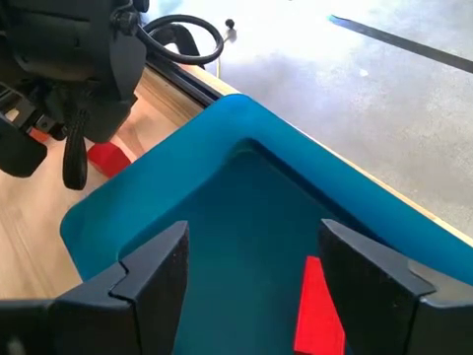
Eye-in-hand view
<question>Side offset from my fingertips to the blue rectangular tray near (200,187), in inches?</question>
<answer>About 1.4 inches left.</answer>
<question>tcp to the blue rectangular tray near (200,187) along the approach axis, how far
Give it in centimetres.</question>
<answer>Around 19.6 centimetres to go.</answer>
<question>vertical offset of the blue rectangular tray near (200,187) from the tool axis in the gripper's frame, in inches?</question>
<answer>Go 2.5 inches down.</answer>
